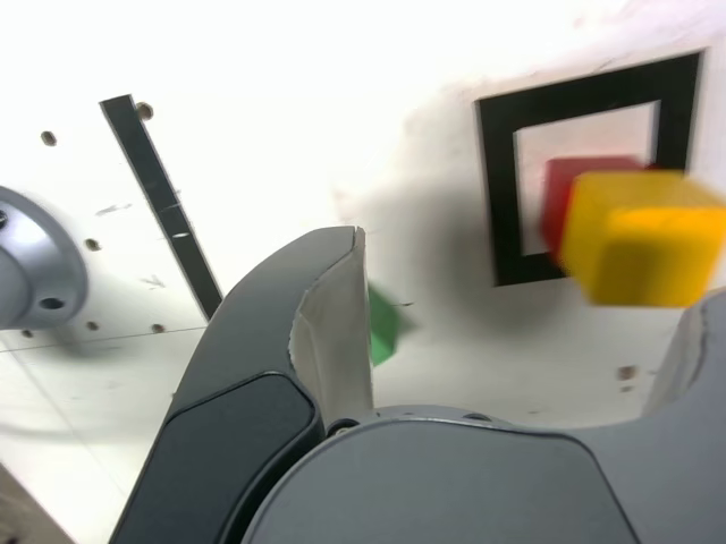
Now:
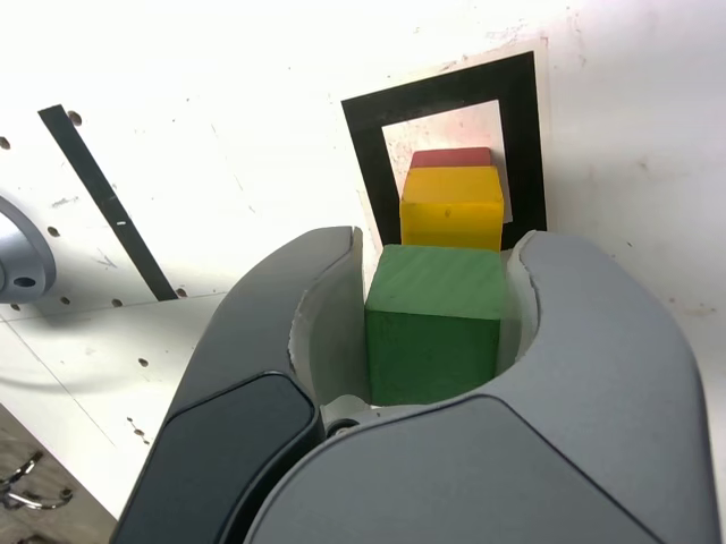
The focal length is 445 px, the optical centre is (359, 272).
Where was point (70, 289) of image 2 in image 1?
[102, 313]
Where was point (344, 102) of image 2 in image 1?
[479, 101]
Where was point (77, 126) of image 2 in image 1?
[146, 120]
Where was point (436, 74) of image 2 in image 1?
[591, 72]
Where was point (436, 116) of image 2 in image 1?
[580, 119]
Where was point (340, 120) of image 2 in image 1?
[470, 122]
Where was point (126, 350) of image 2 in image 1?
[159, 384]
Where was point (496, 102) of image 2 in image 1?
[655, 105]
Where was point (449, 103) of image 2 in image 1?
[600, 105]
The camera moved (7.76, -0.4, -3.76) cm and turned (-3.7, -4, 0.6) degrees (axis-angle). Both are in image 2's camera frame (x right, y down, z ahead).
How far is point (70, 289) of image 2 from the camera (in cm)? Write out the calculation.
In image 1: (102, 313)
Lens distortion: small
Without the rotation = (102, 313) rotated by (3.7, 4, -0.6) degrees = (143, 286)
Disparity in x = 143 - 70 = 73 px
Pixels from centre = 143 - 359 = -216 px
Depth = (focal length * move right - pixels from centre * move ahead) / disparity = (445 * 7.76 - (-216) * (-3.76)) / 73 = (3453.2 - 812.16) / 73 = 2641.04 / 73 = 36.2 cm
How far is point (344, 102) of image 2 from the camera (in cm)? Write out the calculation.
In image 1: (479, 101)
Lens distortion: small
Without the rotation = (479, 101) rotated by (3.7, 4, -0.6) degrees = (515, 61)
Disparity in x = 515 - 344 = 171 px
Pixels from centre = 515 - 359 = 156 px
Depth = (focal length * move right - pixels from centre * move ahead) / disparity = (445 * 7.76 - 156 * (-3.76)) / 171 = (3453.2 - (-586.56)) / 171 = 4039.76 / 171 = 23.6 cm
